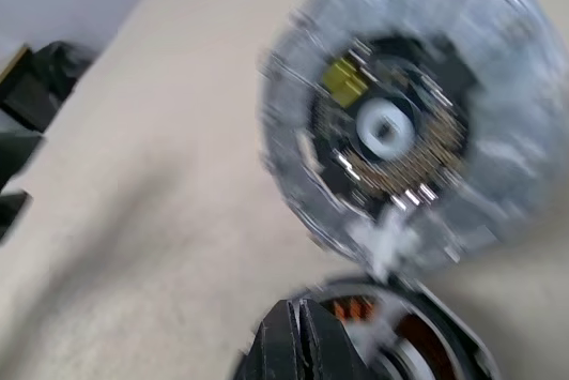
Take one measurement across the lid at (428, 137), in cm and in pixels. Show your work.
Physical size ≈ 8.5 cm
Edge pixels: (264, 137), (568, 137)
Size in the image = 568 - 264 = 304 px
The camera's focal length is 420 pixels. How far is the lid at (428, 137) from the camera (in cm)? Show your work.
Depth = focal length · physical size / size in the image = 420 · 8.5 / 304 = 11.7 cm
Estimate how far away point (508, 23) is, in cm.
9.3
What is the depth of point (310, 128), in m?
0.137
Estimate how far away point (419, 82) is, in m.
0.112
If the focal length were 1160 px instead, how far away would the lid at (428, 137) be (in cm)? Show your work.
Depth = focal length · physical size / size in the image = 1160 · 8.5 / 304 = 32.4 cm
